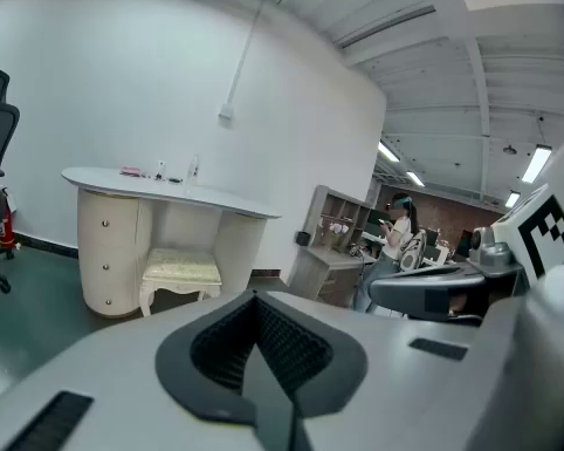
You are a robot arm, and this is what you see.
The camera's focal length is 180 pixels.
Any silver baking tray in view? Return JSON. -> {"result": false}
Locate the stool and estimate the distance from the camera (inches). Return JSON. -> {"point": [184, 274], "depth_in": 27.3}
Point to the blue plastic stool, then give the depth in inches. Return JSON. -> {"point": null, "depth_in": null}
